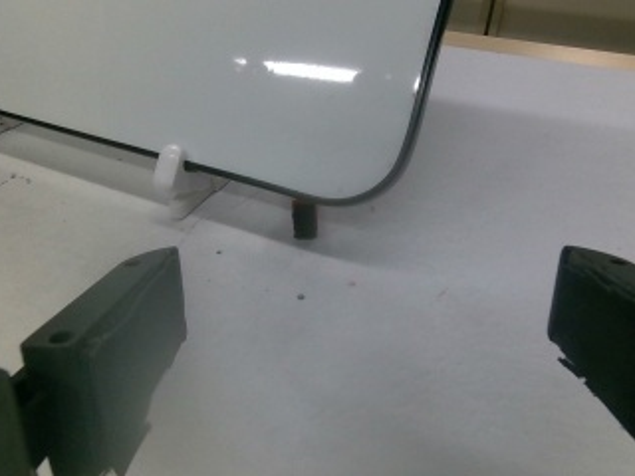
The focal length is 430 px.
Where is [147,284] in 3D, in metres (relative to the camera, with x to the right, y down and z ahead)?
(-0.031, 0.009, 0.081)

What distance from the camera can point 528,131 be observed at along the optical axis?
25.9 centimetres

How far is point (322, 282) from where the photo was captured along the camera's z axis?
0.597 ft

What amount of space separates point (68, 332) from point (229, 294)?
0.115 metres

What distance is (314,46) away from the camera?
0.178m

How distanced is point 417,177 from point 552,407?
0.425 feet

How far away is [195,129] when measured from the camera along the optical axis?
0.199m

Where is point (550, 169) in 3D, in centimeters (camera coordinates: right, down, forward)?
(12.7, -3.7, 23.1)

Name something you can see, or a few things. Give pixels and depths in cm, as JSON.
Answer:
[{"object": "white clip", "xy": [171, 163], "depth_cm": 19.8}, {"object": "short dark peg", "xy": [306, 221], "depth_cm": 19.5}]

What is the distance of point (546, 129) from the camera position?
26.0 centimetres

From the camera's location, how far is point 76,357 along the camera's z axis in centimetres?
6.1

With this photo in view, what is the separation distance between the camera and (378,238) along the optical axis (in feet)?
0.651

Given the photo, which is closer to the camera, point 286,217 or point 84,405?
point 84,405

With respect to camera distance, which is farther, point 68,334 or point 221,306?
point 221,306

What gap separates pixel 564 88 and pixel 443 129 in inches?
4.35

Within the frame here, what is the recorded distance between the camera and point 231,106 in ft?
0.630

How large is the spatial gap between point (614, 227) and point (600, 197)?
0.022 meters

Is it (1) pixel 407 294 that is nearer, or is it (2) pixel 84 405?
(2) pixel 84 405
